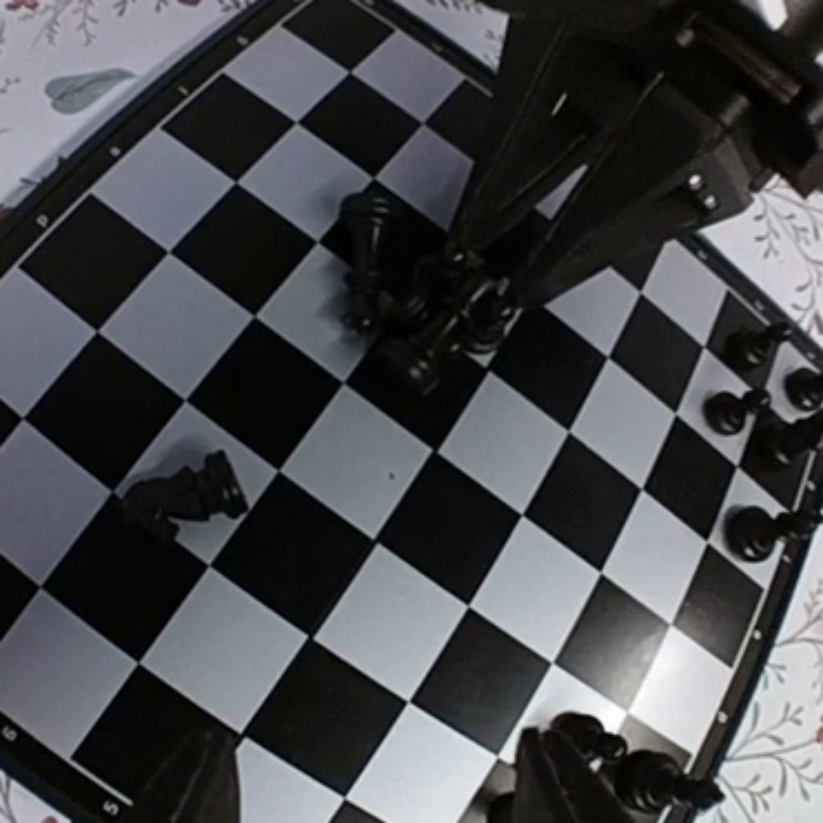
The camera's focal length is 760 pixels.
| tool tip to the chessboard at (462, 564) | 12 centimetres |
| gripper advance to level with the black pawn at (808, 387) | 17 centimetres |
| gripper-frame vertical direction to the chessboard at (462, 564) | down |
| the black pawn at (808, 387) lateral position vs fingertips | right: 16 centimetres |
